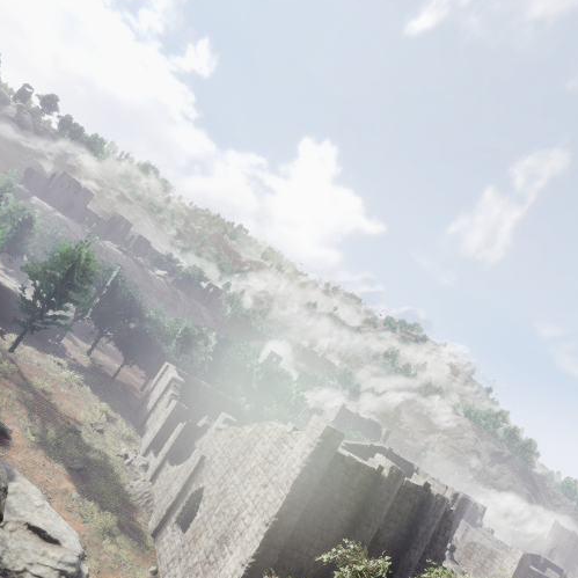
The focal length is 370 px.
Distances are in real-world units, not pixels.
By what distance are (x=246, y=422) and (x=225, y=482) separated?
2702 cm

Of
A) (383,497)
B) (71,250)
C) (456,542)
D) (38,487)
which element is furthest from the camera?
(456,542)

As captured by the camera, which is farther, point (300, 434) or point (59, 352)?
point (59, 352)

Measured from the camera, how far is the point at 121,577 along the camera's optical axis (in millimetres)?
18433

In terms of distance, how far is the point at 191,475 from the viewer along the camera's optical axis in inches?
946

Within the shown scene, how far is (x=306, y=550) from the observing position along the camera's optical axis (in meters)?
17.5

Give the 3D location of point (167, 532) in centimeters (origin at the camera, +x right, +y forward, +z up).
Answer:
(-773, 2261, -1553)

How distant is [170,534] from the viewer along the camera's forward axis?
22196mm

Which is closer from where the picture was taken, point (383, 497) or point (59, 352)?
point (383, 497)

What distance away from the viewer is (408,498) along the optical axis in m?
20.1

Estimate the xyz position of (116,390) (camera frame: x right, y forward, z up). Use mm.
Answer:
(-20684, 43593, -12417)

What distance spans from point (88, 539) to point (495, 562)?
38.3 m

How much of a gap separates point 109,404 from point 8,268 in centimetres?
4088

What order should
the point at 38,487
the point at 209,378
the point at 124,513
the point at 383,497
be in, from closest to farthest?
the point at 383,497, the point at 38,487, the point at 124,513, the point at 209,378

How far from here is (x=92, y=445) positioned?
28.1 meters

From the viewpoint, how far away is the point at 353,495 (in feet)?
60.5

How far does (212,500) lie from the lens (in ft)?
68.9

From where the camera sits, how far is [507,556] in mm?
34895

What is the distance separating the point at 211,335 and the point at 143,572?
40283mm

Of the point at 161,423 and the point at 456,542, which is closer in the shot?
the point at 161,423

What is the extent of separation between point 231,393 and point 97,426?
30500mm

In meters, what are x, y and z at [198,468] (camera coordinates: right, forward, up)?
(-6.08, 24.19, -12.17)

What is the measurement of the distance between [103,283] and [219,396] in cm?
2069
